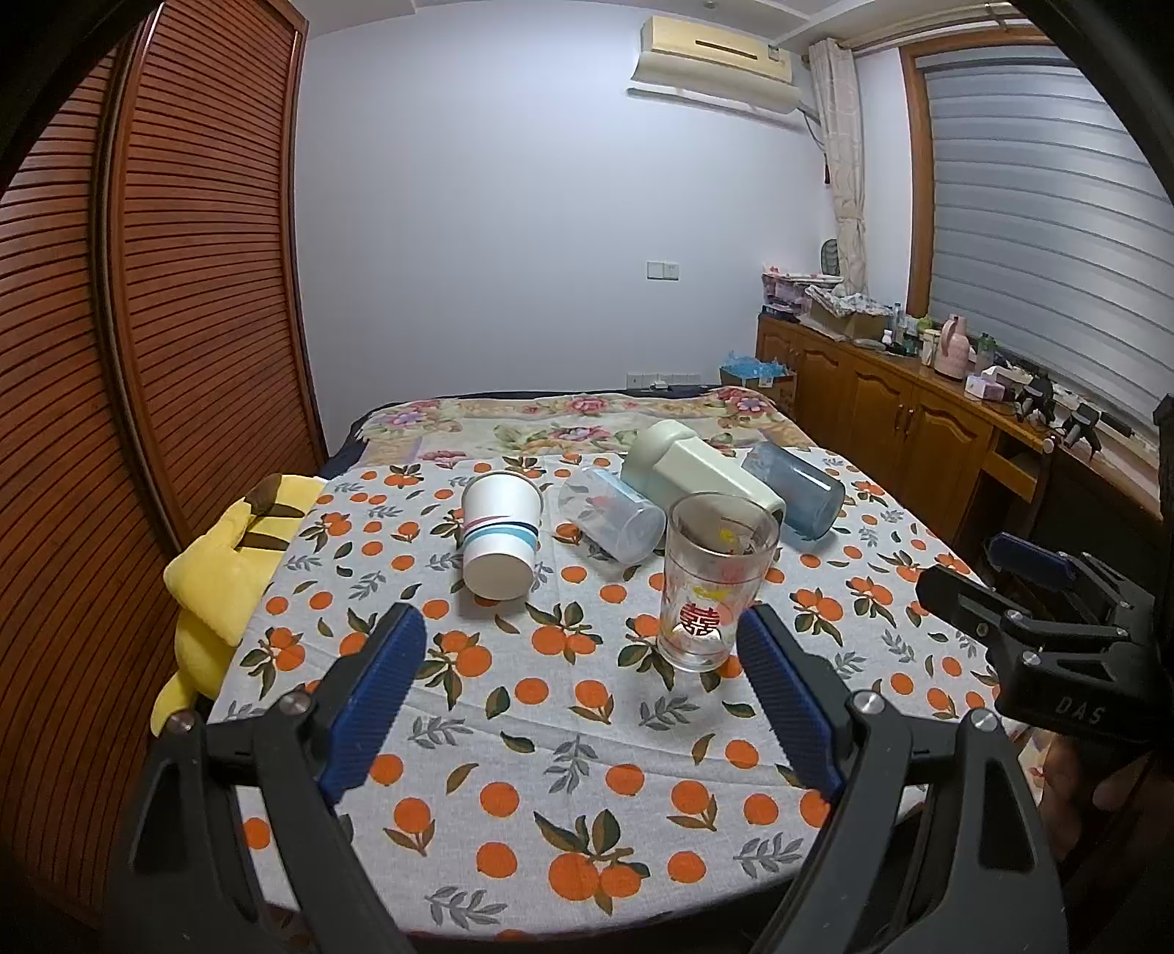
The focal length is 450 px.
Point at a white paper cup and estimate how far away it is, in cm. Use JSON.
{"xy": [503, 505], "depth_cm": 33.6}
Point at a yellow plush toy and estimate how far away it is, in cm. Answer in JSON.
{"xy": [218, 581], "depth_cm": 40.1}
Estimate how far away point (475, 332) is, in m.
2.104
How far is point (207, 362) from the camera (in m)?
0.639
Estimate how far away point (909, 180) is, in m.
1.325
